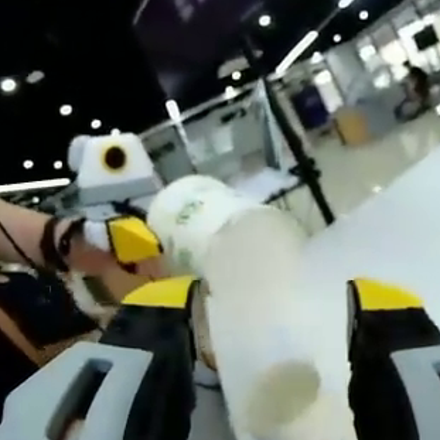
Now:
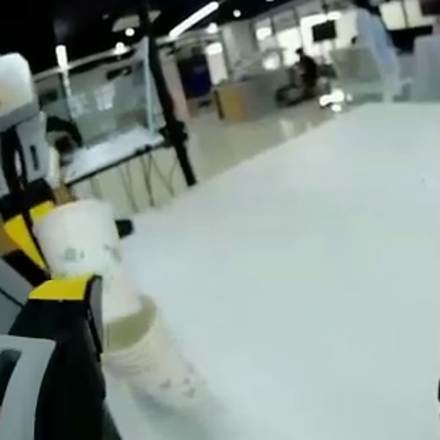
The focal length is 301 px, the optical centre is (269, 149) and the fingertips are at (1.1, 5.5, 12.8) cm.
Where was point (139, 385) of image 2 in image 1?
out of view
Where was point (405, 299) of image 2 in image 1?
out of view
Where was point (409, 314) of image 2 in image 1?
out of view
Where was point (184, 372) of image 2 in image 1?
[341, 433]
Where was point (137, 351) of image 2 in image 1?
[296, 423]
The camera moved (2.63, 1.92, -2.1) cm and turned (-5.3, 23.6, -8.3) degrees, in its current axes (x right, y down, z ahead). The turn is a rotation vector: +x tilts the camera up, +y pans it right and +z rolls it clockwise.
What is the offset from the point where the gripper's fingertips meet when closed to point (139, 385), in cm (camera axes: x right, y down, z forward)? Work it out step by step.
Same point in image 1: out of view, so can't triangulate
Estimated depth ≈ 17.1 cm
Right of the camera ≈ -10.6 cm
Down from the camera ≈ 19.2 cm
From the fingertips = (right, down, depth) - fingertips = (-10.6, 19.2, 17.1) - (1.1, 5.5, 12.8) = (-11.7, 13.7, 4.3) cm
Would the fingertips close on that exact spot? no
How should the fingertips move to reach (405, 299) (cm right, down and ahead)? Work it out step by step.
Same point in image 1: out of view, so can't triangulate
Estimated depth ≈ 27.3 cm
Right of the camera ≈ 14.6 cm
Down from the camera ≈ 16.2 cm
From the fingertips = (right, down, depth) - fingertips = (14.6, 16.2, 27.3) - (1.1, 5.5, 12.8) = (13.5, 10.7, 14.5) cm
Would the fingertips close on that exact spot? no
